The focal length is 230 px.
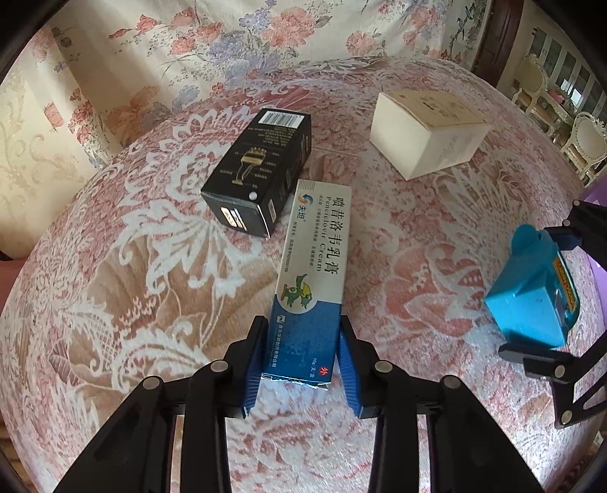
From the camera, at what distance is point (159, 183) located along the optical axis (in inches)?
6.67

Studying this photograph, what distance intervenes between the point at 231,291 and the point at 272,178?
0.068m

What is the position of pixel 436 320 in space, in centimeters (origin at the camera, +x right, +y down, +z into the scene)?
(8.0, 3.5, 11.8)

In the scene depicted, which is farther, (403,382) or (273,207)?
(273,207)

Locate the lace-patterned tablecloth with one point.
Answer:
[152, 266]

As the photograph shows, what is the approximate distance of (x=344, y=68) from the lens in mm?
247

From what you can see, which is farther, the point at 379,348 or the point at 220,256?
the point at 220,256

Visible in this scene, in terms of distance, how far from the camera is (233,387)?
7.0cm

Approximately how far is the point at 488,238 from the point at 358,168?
11.7 centimetres

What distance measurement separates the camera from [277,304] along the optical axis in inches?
4.30

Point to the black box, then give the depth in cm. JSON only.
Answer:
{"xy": [258, 171], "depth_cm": 11.8}

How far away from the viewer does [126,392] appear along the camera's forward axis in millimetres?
107

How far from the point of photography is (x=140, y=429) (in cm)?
4.3

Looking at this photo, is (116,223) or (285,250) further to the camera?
(116,223)

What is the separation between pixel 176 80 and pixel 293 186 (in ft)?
1.347

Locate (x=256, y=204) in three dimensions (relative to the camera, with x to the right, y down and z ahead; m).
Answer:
(-0.022, -0.028, 0.112)

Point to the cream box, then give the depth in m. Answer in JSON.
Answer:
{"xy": [310, 273], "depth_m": 0.116}

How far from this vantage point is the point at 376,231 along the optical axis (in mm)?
142

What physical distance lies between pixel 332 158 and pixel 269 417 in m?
0.180

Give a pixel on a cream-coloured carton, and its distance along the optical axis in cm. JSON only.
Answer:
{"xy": [428, 133], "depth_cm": 11.1}

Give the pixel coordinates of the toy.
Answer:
[530, 296]

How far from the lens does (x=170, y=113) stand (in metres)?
0.356
